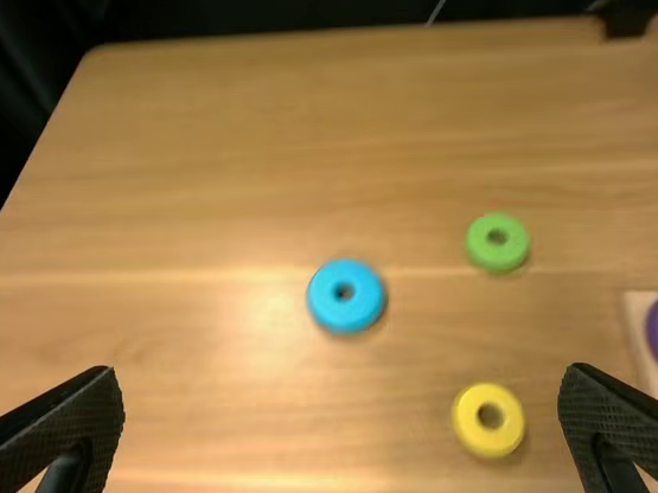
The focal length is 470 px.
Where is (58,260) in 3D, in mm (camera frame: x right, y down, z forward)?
(-259, 13, 445)

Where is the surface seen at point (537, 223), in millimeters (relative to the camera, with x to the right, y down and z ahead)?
(187, -21, 410)

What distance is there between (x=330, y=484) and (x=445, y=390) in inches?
4.13

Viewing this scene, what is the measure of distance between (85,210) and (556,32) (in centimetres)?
57.2

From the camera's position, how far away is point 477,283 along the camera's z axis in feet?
1.267

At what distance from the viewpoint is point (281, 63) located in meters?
0.566

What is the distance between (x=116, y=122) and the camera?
0.541m

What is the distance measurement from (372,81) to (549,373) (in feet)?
1.187

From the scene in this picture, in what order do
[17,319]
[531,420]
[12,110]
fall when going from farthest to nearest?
[12,110] > [17,319] > [531,420]

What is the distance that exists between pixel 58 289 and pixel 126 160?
158mm

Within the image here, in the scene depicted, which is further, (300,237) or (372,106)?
(372,106)

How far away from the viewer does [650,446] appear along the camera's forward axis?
6.2cm

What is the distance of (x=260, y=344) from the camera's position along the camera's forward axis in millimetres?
379

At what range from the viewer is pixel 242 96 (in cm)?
54.2

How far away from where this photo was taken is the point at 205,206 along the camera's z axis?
18.13 inches

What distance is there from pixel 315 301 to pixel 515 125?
28.3 centimetres

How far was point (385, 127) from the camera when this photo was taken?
491 millimetres

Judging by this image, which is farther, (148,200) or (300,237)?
(148,200)

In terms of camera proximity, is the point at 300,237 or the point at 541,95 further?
the point at 541,95

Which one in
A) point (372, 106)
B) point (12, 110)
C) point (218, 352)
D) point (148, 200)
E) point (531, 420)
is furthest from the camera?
point (12, 110)

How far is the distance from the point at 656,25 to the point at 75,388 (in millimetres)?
689

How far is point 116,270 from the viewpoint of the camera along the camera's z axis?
432 mm

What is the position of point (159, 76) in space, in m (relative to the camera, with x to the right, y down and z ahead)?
(-0.213, -0.215, 0.579)
